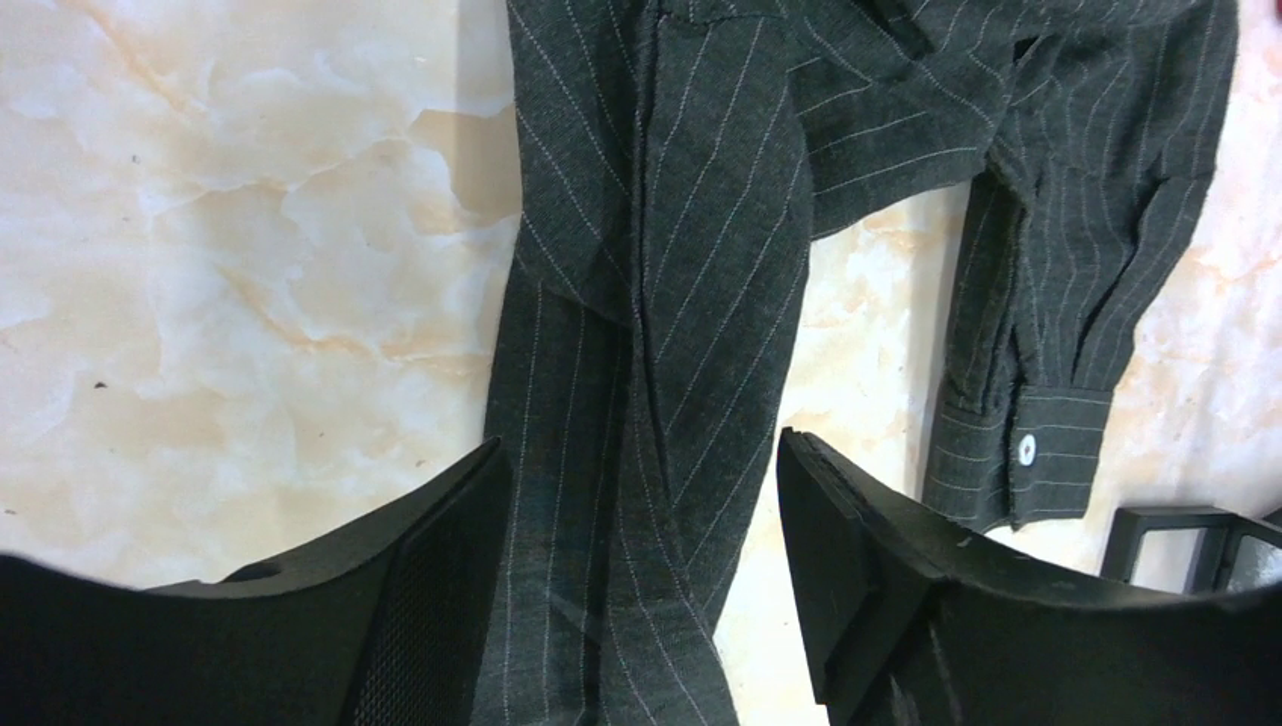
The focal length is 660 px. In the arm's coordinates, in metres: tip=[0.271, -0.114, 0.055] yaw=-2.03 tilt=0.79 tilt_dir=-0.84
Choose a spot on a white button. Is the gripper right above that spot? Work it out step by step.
White button: at (1025, 442)
Spot straight below the gripper: (649, 446)
Offset right in the picture: about 0.155 m
Offset up in the picture: about -0.020 m
Picture right, in the arm's axes = (cos(yaw), sin(yaw)) = (cos(-2.03), sin(-2.03)) = (-0.443, -0.896)
Picture up, in the arm's axes = (-sin(yaw), cos(yaw)) = (0.896, -0.443)
Move = offset right * picture right + offset up * picture up = 0.155 * (-0.443, -0.896) + (-0.020) * (0.896, -0.443) = (-0.087, -0.130) m
New position = tip + move = (0.271, -0.114) + (-0.087, -0.130) = (0.184, -0.244) m
Length of the move = sqrt((-0.087)^2 + (-0.130)^2) = 0.156 m
Lined up (within 0.02 m)? 0.156 >= 0.02, so no
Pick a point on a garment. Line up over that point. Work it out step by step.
Garment: at (732, 121)
Spot straight below the gripper: (649, 446)
Offset right in the picture: about 0.021 m
Offset up in the picture: about 0.074 m
Picture right, in the arm's axes = (cos(yaw), sin(yaw)) = (cos(-2.03), sin(-2.03)) = (-0.443, -0.896)
Picture up, in the arm's axes = (-sin(yaw), cos(yaw)) = (0.896, -0.443)
Move = offset right * picture right + offset up * picture up = 0.021 * (-0.443, -0.896) + 0.074 * (0.896, -0.443) = (0.057, -0.052) m
New position = tip + move = (0.271, -0.114) + (0.057, -0.052) = (0.328, -0.166) m
Length of the move = sqrt(0.057^2 + (-0.052)^2) = 0.077 m
Lined up to begin with (within 0.02 m)? 0.077 >= 0.02, so no
